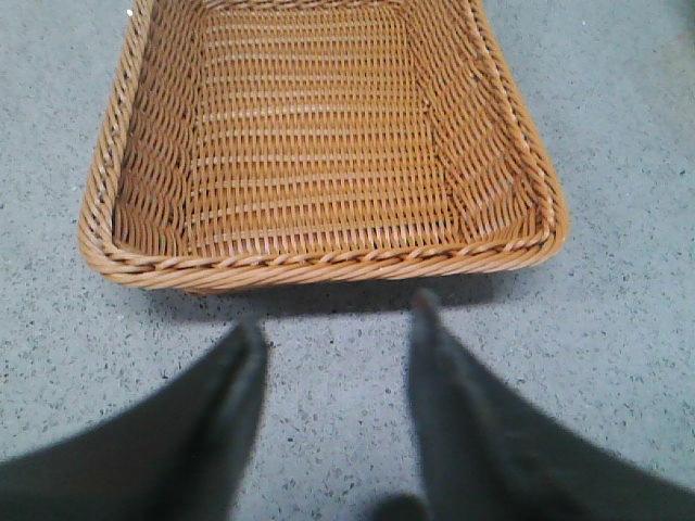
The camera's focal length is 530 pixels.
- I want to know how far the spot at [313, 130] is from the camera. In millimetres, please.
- Its depth is about 374 millimetres.
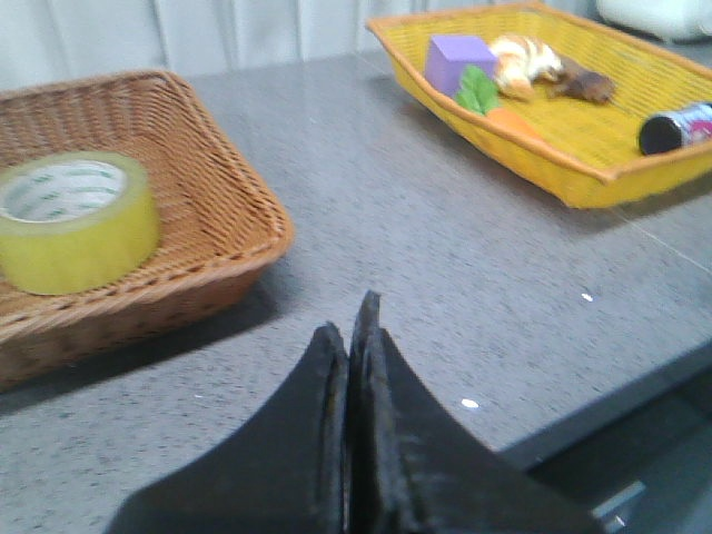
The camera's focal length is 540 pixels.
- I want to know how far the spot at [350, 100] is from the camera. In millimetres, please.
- Its depth is about 688 millimetres.
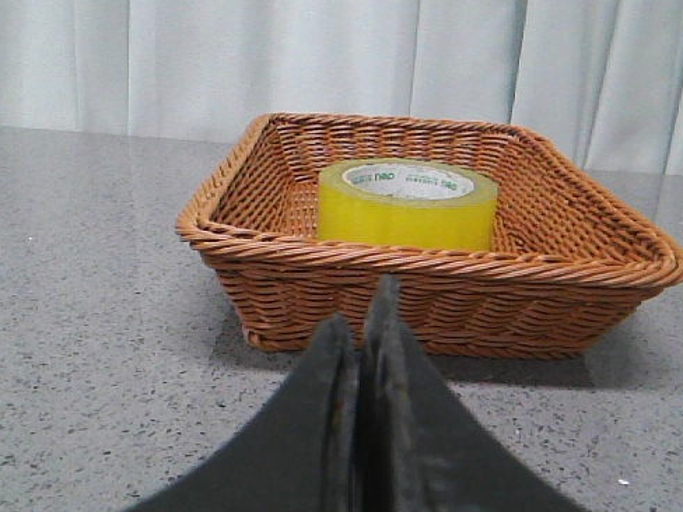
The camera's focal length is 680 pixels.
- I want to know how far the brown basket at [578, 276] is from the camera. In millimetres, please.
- Its depth is about 295 millimetres.
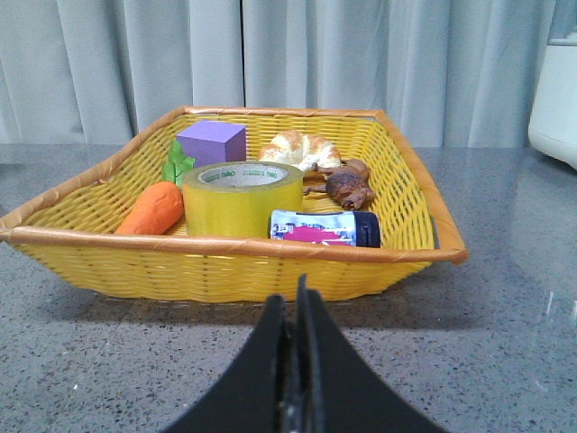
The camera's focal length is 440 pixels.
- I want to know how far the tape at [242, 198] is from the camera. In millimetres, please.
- Its depth is about 359 millimetres.
